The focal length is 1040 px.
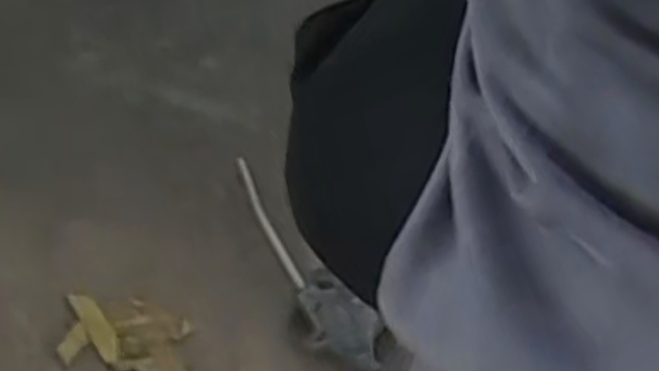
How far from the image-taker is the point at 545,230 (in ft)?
0.849

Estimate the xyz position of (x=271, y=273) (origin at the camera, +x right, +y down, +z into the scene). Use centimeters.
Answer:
(-3.9, 5.9, 70.6)

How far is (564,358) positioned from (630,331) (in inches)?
0.81

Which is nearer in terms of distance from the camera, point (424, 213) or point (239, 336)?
point (424, 213)

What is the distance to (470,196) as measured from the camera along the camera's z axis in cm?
28.1

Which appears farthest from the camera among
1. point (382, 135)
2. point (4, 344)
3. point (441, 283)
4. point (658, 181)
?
point (4, 344)

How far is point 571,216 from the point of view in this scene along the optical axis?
9.97 inches

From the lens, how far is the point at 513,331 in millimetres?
273

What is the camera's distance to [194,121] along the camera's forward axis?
72.3cm

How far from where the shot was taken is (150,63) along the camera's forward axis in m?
0.721

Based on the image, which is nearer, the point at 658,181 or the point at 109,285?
the point at 658,181

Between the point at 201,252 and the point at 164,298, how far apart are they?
0.135ft

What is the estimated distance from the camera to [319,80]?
0.350m

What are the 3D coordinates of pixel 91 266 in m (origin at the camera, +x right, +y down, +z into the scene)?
(-0.154, 0.052, 0.670)

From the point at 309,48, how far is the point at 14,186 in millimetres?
389

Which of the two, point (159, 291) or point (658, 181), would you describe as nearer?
point (658, 181)

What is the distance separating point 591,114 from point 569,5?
28mm

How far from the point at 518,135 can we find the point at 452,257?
1.62 inches

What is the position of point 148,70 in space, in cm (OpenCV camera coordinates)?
(-12.5, -8.0, 72.0)

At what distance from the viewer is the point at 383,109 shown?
0.383 metres

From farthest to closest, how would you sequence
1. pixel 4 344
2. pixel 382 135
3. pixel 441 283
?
pixel 4 344, pixel 382 135, pixel 441 283

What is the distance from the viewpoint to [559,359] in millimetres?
267

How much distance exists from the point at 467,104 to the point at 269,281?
0.436m
